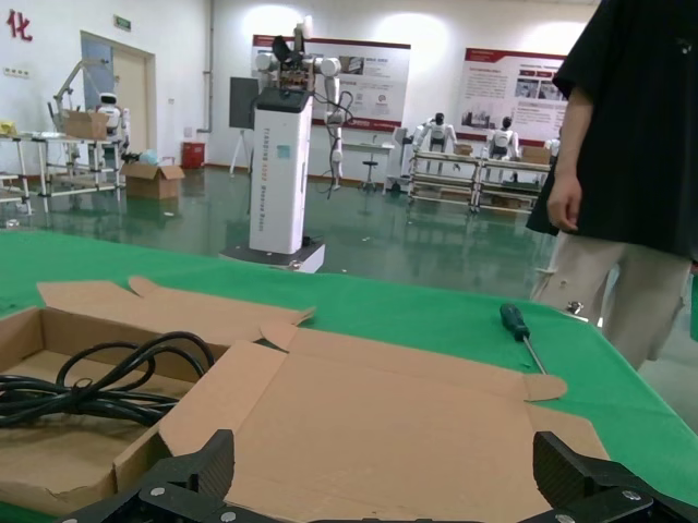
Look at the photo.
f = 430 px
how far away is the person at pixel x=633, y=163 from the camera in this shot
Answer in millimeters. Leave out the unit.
968
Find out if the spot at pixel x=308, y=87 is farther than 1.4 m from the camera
Yep.
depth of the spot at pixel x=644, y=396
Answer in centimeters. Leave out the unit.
50.7
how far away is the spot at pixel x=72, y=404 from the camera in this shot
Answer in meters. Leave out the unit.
0.357
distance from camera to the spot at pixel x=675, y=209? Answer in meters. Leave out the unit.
0.957
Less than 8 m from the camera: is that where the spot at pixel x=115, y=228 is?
Yep.
